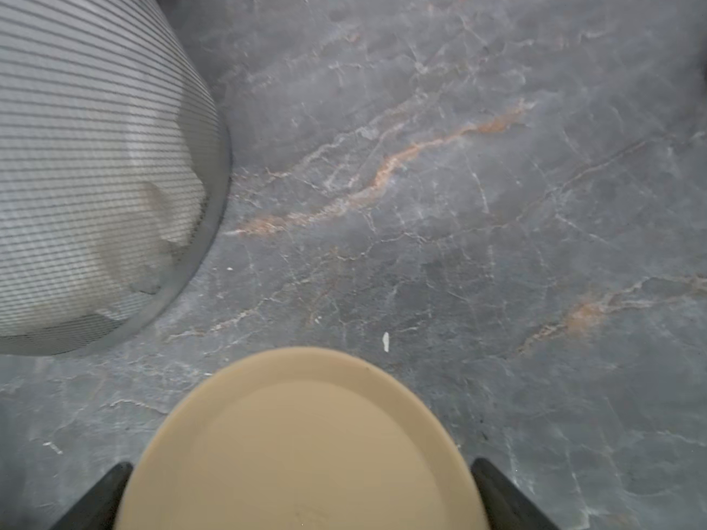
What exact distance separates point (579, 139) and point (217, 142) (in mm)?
194

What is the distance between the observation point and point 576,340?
173 millimetres

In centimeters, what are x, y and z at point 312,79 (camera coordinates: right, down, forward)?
(-2.9, -11.3, 23.9)

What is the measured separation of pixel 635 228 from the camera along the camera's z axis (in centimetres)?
18.4

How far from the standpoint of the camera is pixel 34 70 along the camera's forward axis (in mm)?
101

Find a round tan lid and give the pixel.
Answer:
(299,502)

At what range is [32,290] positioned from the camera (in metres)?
0.14

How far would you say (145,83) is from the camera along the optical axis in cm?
14.6

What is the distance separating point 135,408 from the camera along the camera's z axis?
0.631 ft

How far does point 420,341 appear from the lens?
0.18 meters

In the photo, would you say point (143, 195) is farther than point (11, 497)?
No

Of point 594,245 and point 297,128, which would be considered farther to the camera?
point 297,128

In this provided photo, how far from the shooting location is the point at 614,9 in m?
0.22

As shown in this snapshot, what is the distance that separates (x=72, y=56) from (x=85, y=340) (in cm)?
14.2

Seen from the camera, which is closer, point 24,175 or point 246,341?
point 24,175

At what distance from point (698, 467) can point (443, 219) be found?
131 millimetres

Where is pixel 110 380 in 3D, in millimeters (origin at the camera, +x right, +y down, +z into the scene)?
(-148, 65, 199)

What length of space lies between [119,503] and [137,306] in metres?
0.14
